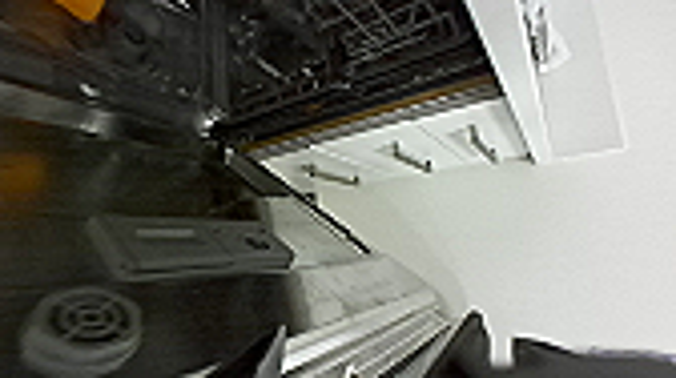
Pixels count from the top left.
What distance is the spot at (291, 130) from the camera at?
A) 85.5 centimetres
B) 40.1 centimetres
A) 85.5 centimetres
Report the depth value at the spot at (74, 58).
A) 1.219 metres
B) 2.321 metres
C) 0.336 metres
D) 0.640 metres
D) 0.640 metres
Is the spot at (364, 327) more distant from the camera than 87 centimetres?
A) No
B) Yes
A) No
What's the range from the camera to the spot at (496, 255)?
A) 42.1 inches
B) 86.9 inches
A) 42.1 inches
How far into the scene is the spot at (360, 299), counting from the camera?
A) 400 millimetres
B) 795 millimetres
A) 400 millimetres
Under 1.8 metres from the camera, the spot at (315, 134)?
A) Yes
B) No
A) Yes
